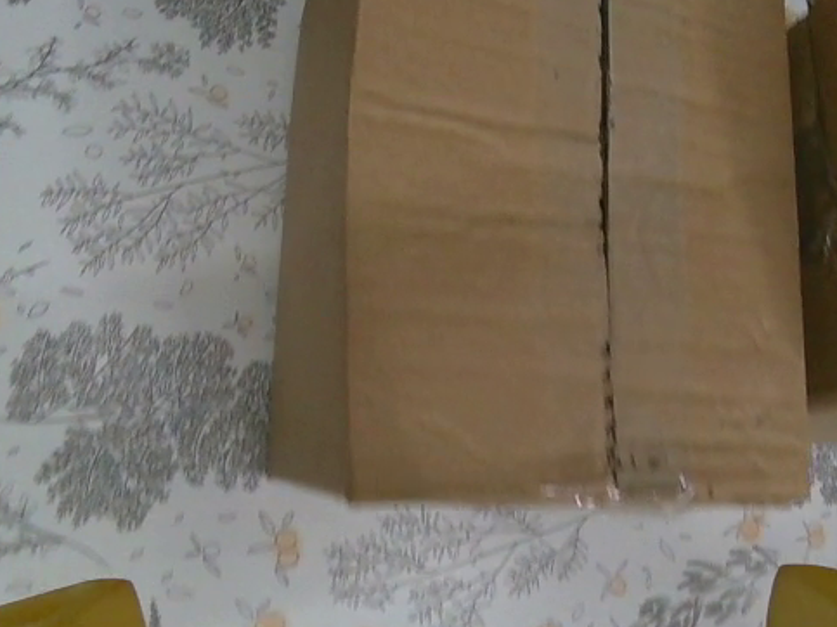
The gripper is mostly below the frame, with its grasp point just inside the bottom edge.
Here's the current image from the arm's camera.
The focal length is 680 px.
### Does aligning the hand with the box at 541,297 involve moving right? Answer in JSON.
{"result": true}

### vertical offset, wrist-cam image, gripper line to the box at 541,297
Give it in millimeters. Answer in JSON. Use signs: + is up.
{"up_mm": 12}

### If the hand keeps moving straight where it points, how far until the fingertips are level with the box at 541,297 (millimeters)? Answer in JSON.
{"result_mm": 91}

